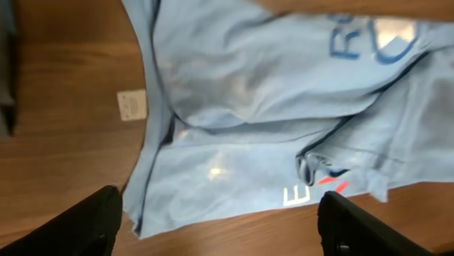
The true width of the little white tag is 0.024 m.
